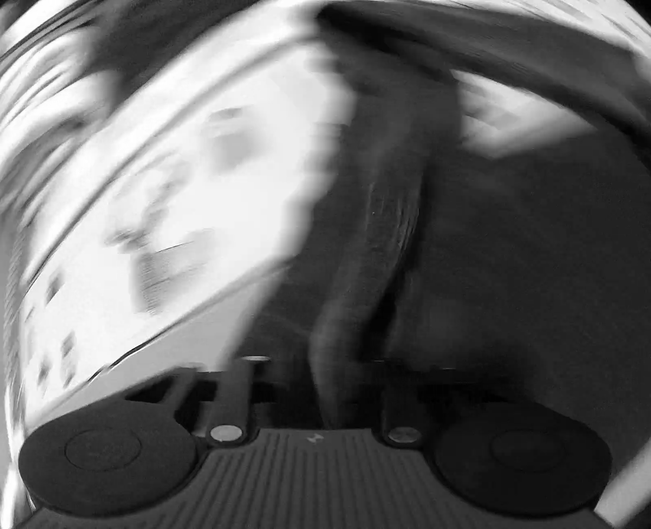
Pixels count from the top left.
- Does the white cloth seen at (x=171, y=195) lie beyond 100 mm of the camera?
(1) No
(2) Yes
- 2
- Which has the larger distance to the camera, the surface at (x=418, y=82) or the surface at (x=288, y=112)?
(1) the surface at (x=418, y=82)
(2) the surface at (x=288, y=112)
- 2
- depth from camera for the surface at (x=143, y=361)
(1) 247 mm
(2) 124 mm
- 1
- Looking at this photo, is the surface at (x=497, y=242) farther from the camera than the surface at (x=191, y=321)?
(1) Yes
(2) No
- 2
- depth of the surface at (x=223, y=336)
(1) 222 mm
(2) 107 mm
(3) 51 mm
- 1
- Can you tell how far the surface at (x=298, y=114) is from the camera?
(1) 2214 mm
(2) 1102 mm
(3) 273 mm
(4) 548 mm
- 3
